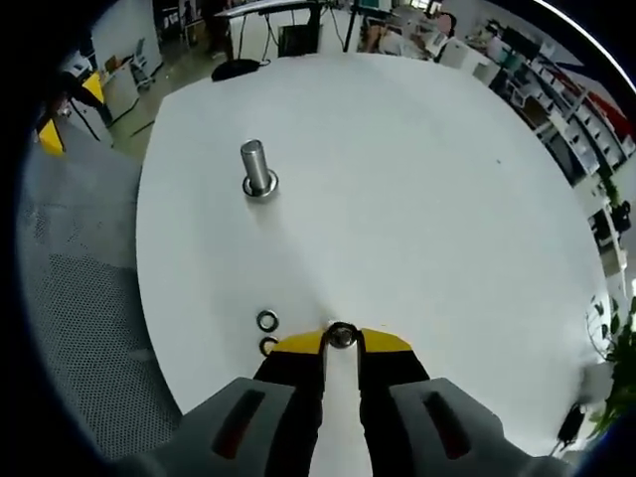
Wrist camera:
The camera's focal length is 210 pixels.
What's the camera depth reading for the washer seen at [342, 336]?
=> Around 12.3cm.
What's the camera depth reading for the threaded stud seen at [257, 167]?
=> Around 16.6cm.
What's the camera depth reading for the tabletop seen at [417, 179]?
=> Around 24.5cm.
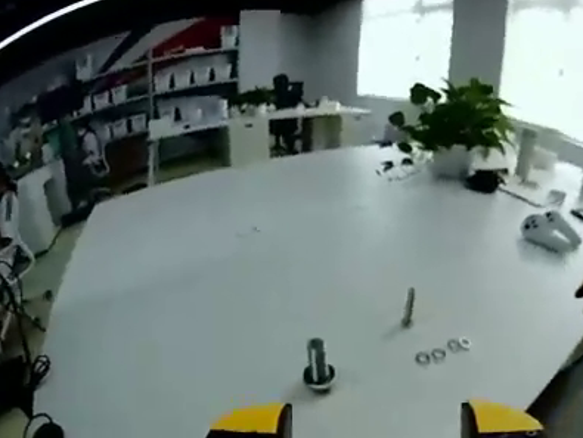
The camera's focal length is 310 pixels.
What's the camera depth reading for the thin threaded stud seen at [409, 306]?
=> Around 37.1cm.
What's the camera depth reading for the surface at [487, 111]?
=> Around 83.3cm.
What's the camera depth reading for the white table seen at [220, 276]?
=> Around 54.0cm.
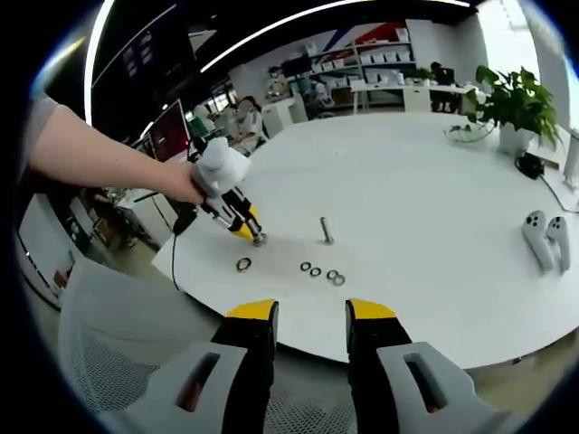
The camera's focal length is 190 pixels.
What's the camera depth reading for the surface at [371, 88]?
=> Around 225.0cm.
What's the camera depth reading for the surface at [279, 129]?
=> Around 361.8cm.
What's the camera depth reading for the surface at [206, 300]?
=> Around 32.3cm.
